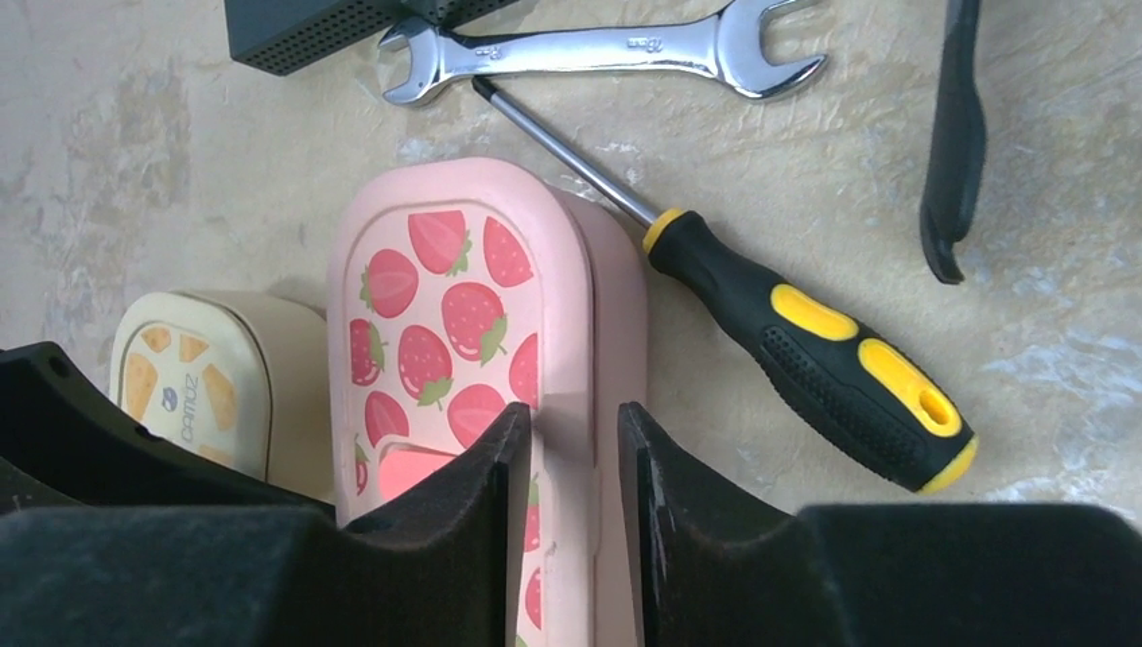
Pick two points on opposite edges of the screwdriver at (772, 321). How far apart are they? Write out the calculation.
Actual span: about 19.9 cm
Opposite edges: (472, 82), (961, 473)
Apparent span = sqrt((961 - 472)^2 + (473 - 82)^2) = 626 px
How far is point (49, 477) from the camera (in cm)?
17.5
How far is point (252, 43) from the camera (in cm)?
24.5
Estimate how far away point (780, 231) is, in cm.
17.5
